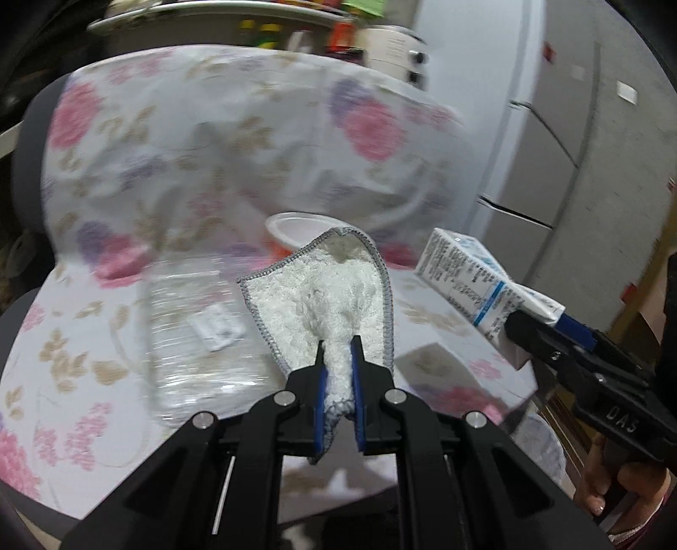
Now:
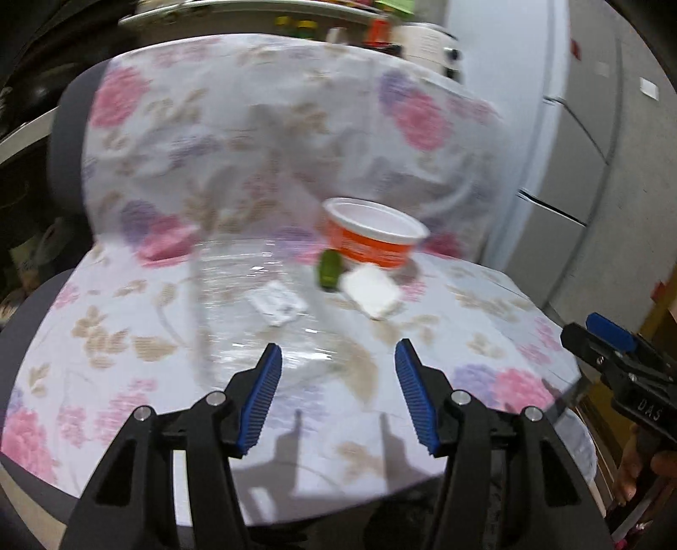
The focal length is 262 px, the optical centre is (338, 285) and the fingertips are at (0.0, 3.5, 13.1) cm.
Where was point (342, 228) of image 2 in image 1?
[280, 246]
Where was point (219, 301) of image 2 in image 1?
[166, 325]
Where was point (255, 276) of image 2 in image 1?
[200, 298]
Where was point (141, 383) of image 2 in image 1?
[100, 407]
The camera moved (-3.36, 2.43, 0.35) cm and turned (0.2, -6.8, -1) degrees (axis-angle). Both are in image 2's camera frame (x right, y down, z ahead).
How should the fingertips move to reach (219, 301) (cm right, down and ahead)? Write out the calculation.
Match in image 1: (166, 325)
Lens distortion: too large to triangulate
Estimated depth ≈ 25.7 cm
Right of the camera ≈ -12.6 cm
Down from the camera ≈ 1.7 cm
Offset = (right, down, depth) − fingertips = (-12.6, 1.7, 25.7) − (0.0, 3.5, 13.1) = (-12.6, -1.8, 12.6) cm
Between the fingers? no
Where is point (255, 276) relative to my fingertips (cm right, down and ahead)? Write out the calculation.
Match in image 1: (200, 298)
Lens distortion: significant, but it mostly cancels in the depth
Corrected for the turn = (200, 298) rotated by (-0.2, 6.8, 1) degrees = (237, 296)
Parallax in y = 296 − 276 = 20 px
Pixels from centre = 296 − 285 = 11 px
Depth = (focal length × move down − pixels from centre × move ahead) / parallax = (262 × 2.43 − 11 × 0.35) / 20 = (636.66 − 3.85) / 20 = 632.81 / 20 = 31.6 cm
Right of the camera ≈ -10.4 cm
Down from the camera ≈ -1.1 cm
Offset = (right, down, depth) − fingertips = (-10.4, -1.1, 31.6) − (0.0, 3.5, 13.1) = (-10.4, -4.6, 18.5) cm
Between the fingers? no
